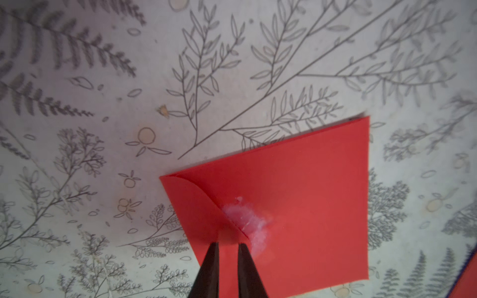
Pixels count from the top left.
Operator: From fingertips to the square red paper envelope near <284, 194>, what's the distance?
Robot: 1.6 in
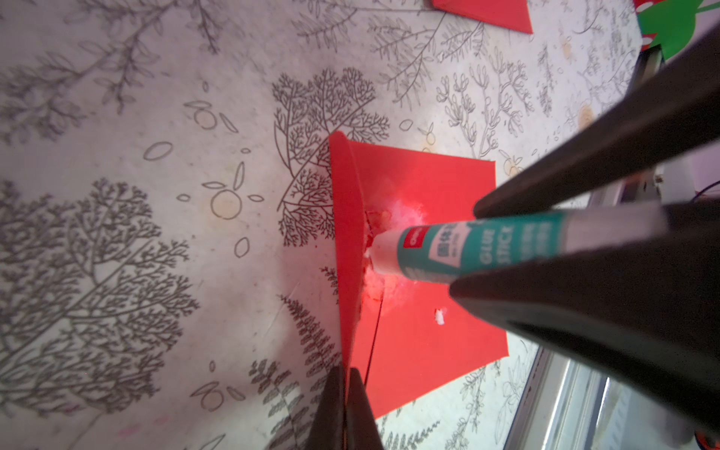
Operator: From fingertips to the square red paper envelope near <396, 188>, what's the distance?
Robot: 2.9 in
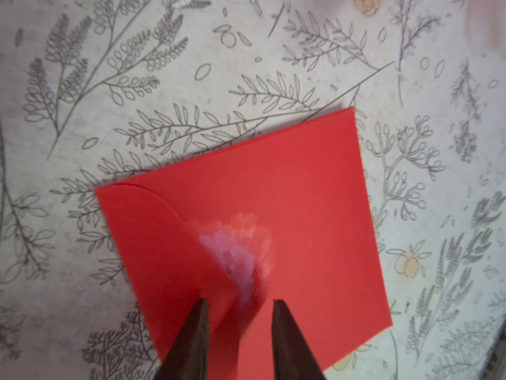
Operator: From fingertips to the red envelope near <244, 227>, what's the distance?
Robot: 1.1 in
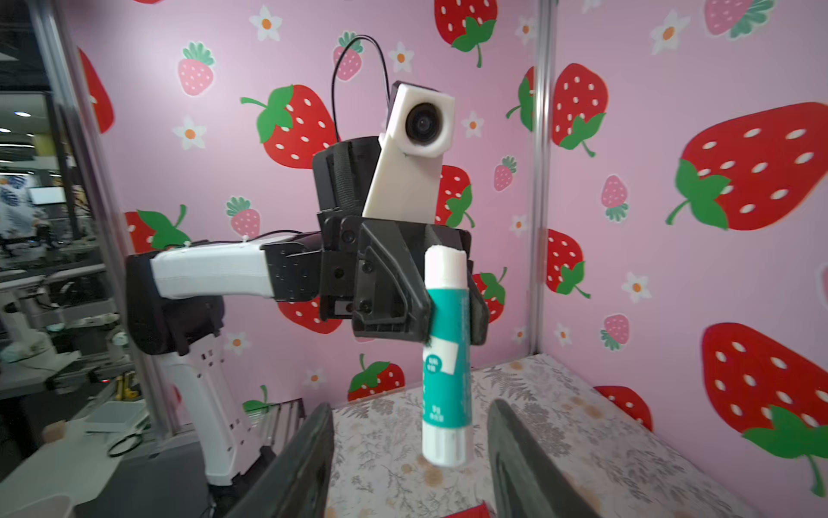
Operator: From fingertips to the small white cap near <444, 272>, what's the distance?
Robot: 2.5 in
